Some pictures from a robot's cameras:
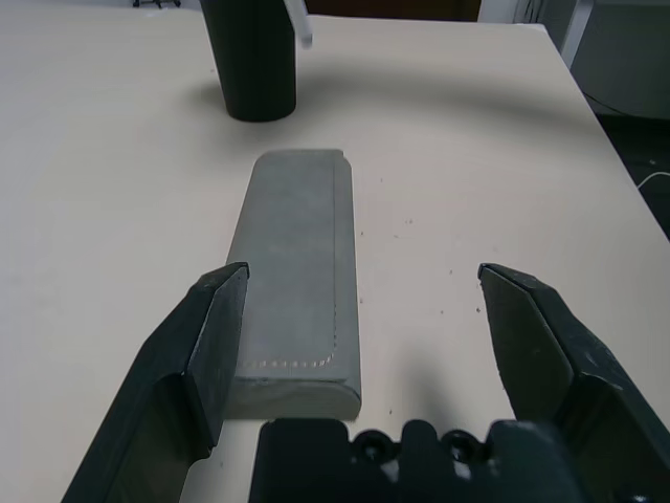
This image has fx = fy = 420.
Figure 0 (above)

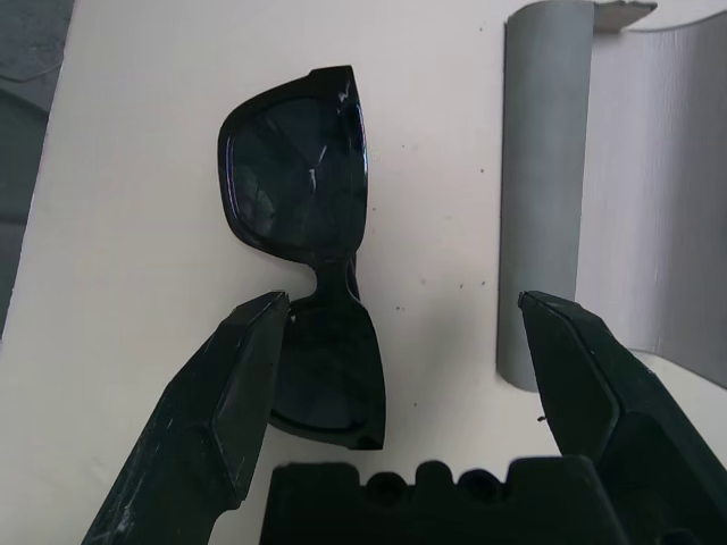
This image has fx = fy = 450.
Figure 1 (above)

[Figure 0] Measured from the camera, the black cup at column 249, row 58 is 30 cm away.
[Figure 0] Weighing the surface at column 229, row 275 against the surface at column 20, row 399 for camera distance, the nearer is the surface at column 229, row 275.
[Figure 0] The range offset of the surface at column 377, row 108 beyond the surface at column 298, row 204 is 15 cm.
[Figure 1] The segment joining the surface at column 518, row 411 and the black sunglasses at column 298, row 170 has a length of 15 cm.
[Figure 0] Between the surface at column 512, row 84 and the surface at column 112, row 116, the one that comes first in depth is the surface at column 112, row 116.
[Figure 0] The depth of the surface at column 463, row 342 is 17 cm.
